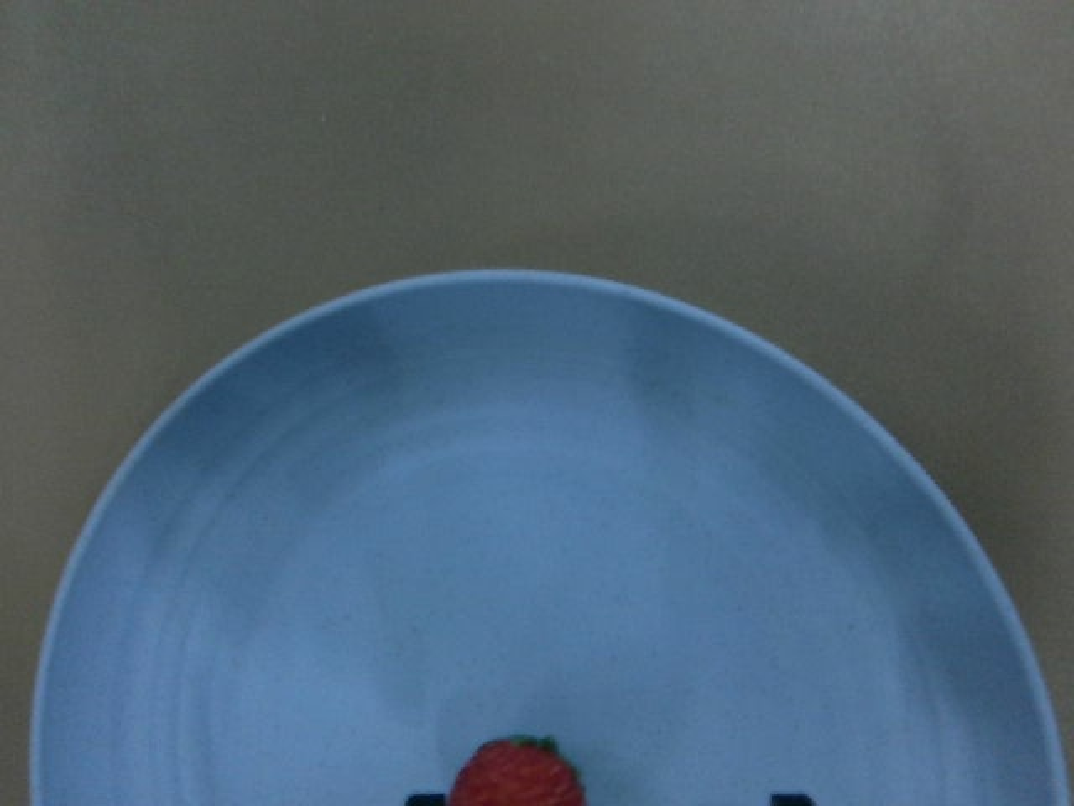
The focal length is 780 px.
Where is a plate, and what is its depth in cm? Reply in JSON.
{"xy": [472, 507], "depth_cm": 19.6}
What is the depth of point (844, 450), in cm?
16.7
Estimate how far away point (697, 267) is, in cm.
19.1
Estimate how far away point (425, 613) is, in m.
0.197
